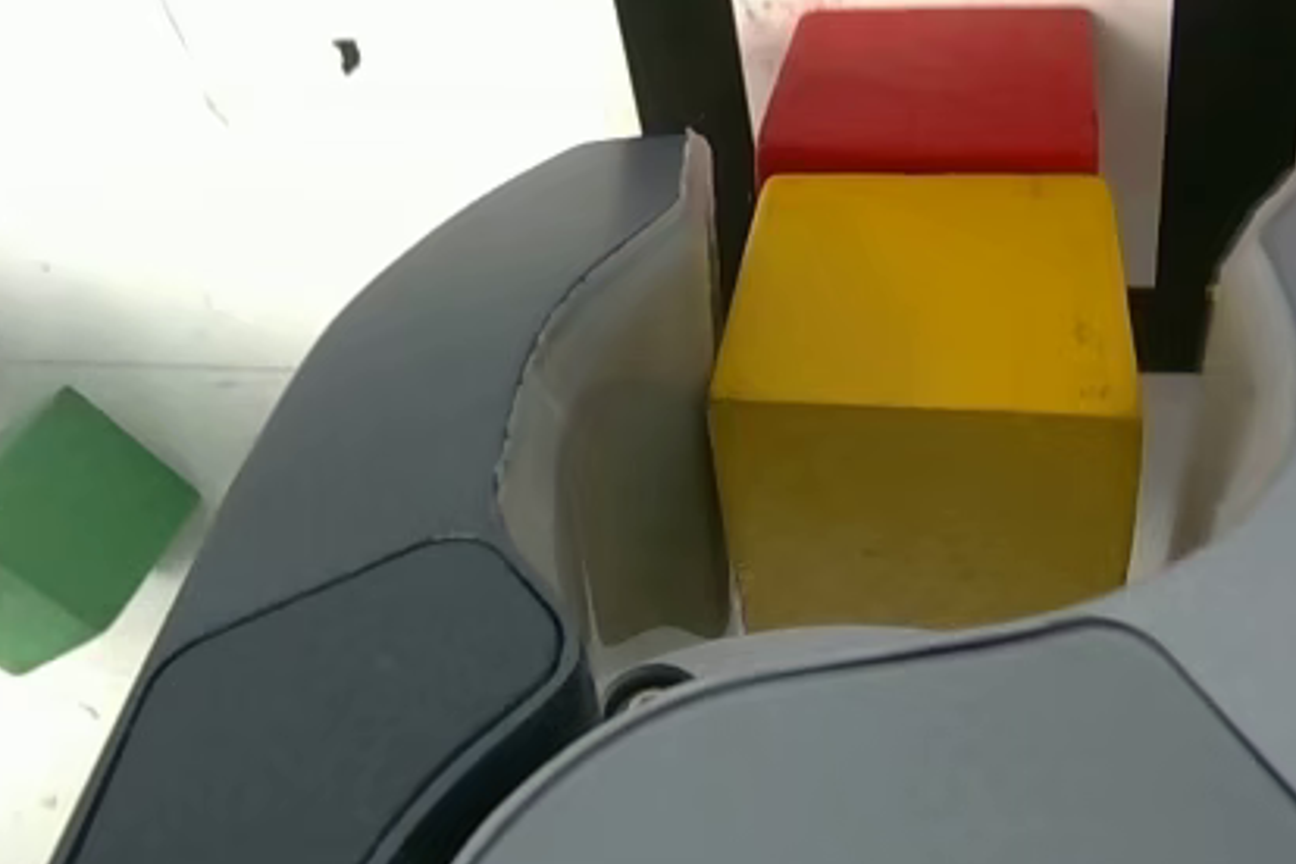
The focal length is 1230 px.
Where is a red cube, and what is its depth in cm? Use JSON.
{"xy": [928, 95], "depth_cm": 15.2}
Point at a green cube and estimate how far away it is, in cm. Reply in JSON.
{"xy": [36, 524], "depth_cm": 25.1}
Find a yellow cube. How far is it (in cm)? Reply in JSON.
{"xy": [928, 370], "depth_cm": 11.2}
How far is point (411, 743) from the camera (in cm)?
6.4
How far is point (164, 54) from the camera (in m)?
0.209
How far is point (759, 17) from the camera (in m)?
0.181
